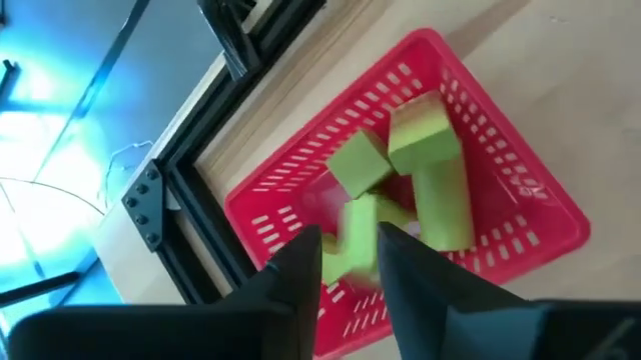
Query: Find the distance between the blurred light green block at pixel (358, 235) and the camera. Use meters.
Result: 0.181
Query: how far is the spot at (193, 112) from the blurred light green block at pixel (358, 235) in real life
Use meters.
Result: 0.170
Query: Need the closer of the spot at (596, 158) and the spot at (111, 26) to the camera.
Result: spot at (596, 158)
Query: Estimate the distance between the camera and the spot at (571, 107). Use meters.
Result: 0.167
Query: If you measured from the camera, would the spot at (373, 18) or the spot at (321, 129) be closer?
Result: spot at (321, 129)
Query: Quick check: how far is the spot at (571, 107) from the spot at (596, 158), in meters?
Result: 0.029
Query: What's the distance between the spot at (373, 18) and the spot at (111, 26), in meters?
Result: 2.061
